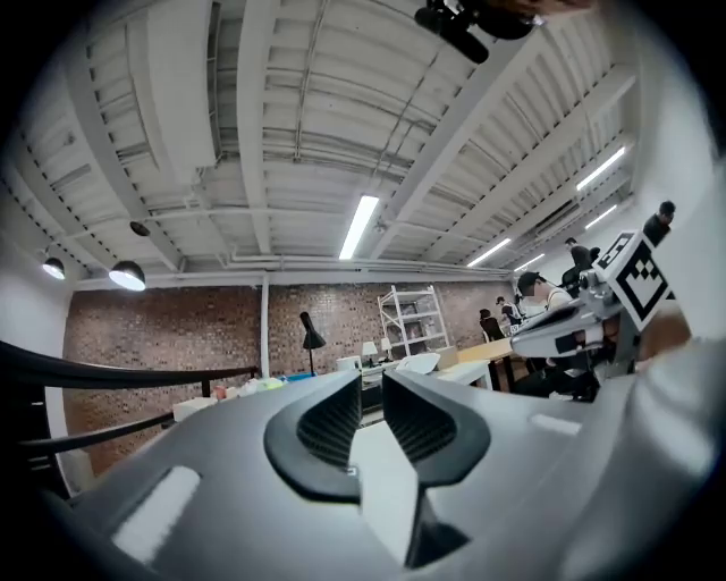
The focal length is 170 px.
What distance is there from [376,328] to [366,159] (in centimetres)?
277.6

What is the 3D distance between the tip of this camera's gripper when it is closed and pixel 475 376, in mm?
1111

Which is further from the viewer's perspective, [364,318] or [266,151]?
[364,318]

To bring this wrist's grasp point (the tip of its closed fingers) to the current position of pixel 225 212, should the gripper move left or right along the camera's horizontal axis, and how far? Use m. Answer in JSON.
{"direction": "left", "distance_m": 1.612}

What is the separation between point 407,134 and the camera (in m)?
1.506

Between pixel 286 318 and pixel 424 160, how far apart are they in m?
3.089

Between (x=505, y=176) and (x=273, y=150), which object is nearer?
(x=273, y=150)

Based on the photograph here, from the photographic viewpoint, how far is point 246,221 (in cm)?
214.1

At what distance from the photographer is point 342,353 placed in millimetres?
2841

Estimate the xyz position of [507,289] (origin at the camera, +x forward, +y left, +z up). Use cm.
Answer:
(547.4, -542.8, -16.1)

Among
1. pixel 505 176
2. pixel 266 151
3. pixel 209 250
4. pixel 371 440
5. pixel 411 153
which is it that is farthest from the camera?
pixel 209 250

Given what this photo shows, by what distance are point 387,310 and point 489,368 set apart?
7.391ft

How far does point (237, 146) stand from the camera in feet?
3.984

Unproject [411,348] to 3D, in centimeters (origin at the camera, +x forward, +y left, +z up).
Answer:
(314.7, -87.0, -123.1)

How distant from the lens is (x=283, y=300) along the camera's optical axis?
286.4 cm

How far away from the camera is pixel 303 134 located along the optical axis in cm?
134.4

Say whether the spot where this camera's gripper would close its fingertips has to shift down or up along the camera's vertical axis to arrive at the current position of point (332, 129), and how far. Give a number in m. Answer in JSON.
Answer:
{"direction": "up", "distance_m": 1.650}

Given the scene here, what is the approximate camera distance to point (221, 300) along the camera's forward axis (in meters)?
2.461

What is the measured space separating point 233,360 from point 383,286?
316.2cm

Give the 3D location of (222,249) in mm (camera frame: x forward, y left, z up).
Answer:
(2201, 2268, 581)

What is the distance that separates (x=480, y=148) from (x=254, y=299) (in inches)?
163.77

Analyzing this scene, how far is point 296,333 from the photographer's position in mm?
2721

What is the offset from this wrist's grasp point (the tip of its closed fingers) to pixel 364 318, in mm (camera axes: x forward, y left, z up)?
(3150, 42, -577)

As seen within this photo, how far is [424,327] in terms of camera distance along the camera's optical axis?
125.01 inches

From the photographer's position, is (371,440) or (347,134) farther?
(347,134)

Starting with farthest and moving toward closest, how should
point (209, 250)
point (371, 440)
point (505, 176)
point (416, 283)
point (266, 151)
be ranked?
point (416, 283), point (209, 250), point (505, 176), point (266, 151), point (371, 440)

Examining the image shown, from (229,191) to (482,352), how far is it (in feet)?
10.924
